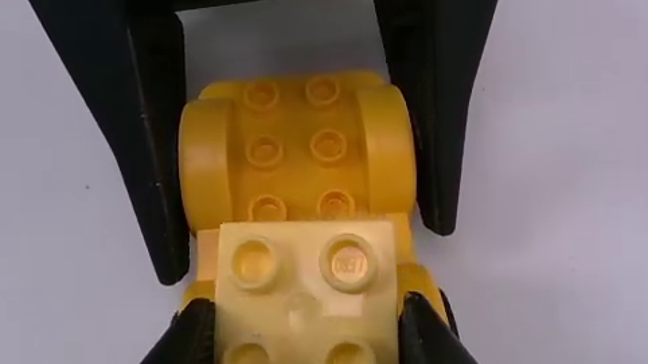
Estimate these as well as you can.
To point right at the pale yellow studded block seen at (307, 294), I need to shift 0.000 m to the right and 0.010 m up.
